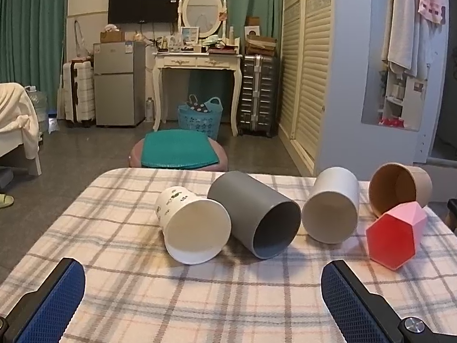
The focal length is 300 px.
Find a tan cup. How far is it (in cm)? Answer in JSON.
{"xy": [400, 186], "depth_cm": 39.9}
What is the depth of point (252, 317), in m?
0.238
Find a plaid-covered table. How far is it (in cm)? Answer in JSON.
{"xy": [213, 322], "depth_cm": 23.4}
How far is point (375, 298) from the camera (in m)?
0.076
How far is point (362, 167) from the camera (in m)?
1.439
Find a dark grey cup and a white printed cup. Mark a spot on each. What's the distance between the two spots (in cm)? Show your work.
Dark grey cup: at (257, 220), depth ≈ 28.7 cm
White printed cup: at (194, 225), depth ≈ 29.3 cm
Gap in the image plane ≈ 6.2 cm
Depth gap = 29.3 − 28.7 = 0.6 cm
Straight-line distance = √(gap in the image plane² + depth gap²) = √(6.2² + 0.6²) = 6.2 cm
